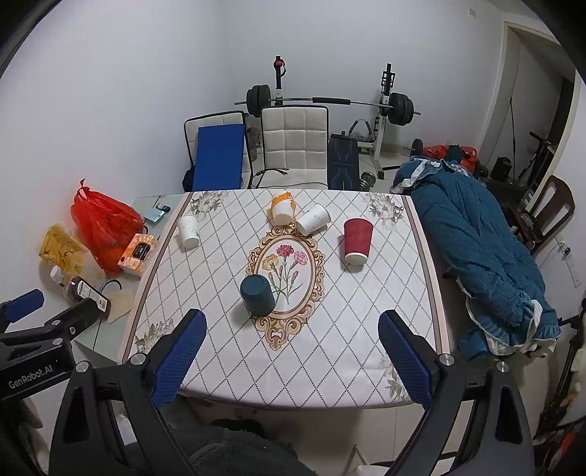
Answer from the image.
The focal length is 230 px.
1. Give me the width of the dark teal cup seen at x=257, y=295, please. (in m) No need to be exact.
0.07 metres
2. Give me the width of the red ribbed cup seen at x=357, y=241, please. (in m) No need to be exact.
0.08 metres
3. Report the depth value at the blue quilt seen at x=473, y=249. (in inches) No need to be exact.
39 inches
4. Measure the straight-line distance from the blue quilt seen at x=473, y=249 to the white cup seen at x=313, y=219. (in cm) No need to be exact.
105 centimetres
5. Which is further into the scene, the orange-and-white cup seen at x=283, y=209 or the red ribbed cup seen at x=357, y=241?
The orange-and-white cup
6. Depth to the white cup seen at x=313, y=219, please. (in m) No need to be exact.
0.64 metres
